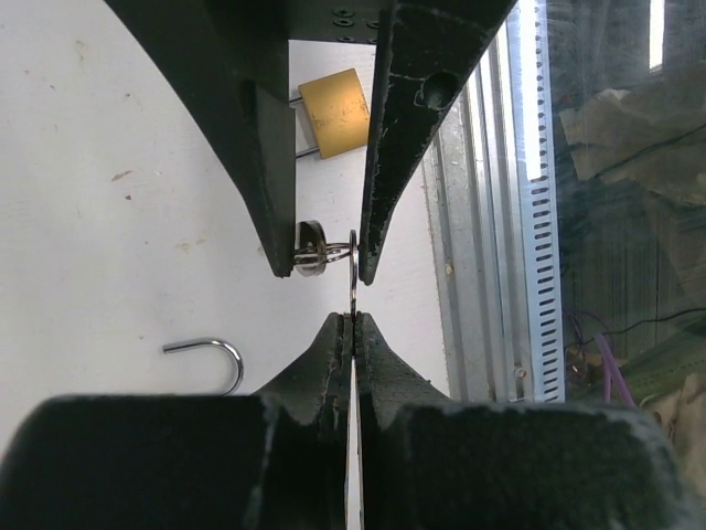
Input: Looking at this photo, what's the depth of the surface at (499, 208)?
(A) 0.208 metres
(B) 0.392 metres
Output: B
Input: Looking at this photo, what's the depth of the surface at (97, 44)?
(A) 0.147 metres
(B) 0.296 metres
Output: B
Input: Looking at this photo, what's the depth of the surface at (158, 200)?
(A) 0.326 metres
(B) 0.485 metres
Output: A
Input: Looking at this photo, what's the depth of the surface at (98, 293)?
(A) 0.330 metres
(B) 0.717 metres
(C) 1.557 metres
Output: A
Input: Looking at this photo, what's the depth of the surface at (264, 239)?
(A) 0.255 metres
(B) 0.133 metres
(C) 0.069 metres
(D) 0.491 metres
Output: B
Input: Looking at this photo, what's the depth of the surface at (477, 348)?
(A) 0.238 metres
(B) 0.419 metres
(C) 0.076 metres
(D) 0.135 metres
Output: B
Input: What distance separates the surface at (170, 177) from the camera?
(A) 0.668 metres
(B) 1.378 metres
(C) 0.324 metres
Output: C
